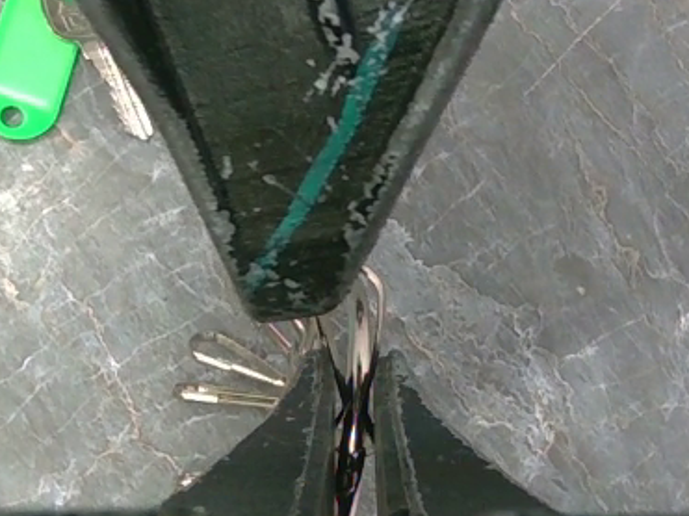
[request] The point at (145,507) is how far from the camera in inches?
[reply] 8.6 in
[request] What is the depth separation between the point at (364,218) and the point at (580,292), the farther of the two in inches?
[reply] 6.5 in
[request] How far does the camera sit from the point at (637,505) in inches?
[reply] 9.8 in
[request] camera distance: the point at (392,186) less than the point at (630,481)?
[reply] Yes
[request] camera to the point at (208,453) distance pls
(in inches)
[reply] 8.8 in
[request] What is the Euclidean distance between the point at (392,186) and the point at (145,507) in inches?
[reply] 6.2 in
